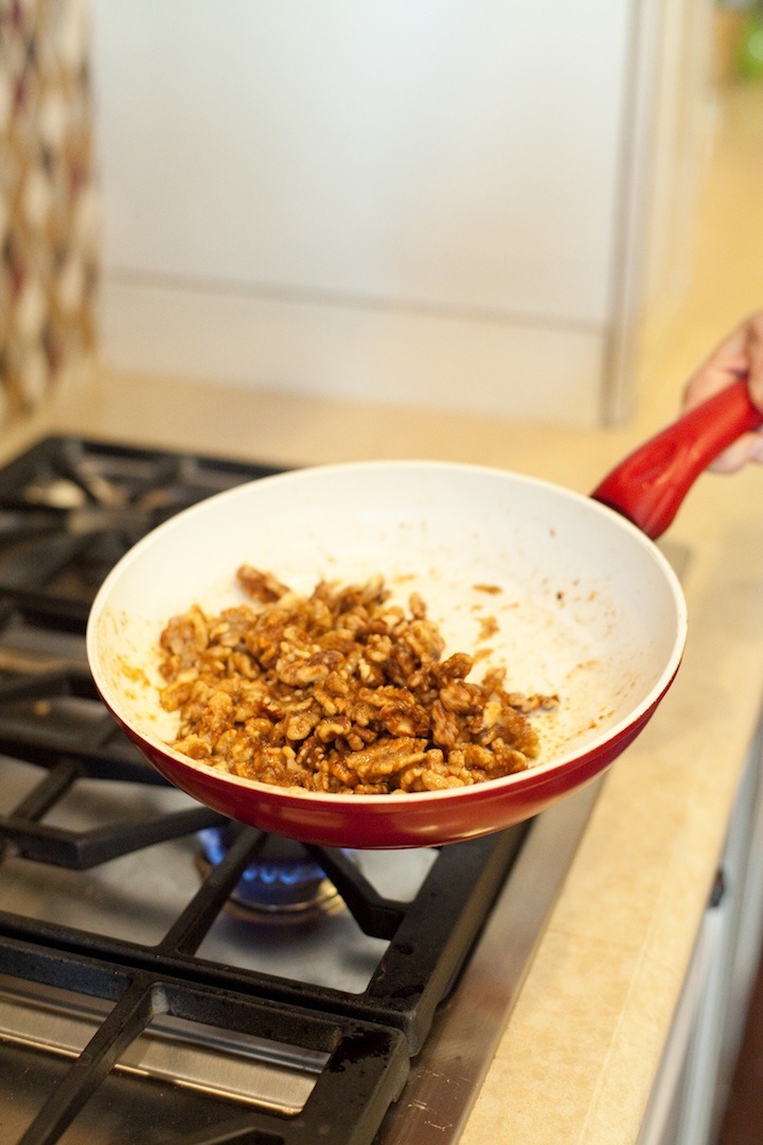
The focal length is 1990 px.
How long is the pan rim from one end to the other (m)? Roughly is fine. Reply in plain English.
Around 0.26 m, longest side.
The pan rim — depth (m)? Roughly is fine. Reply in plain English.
Estimated at 0.81 m.
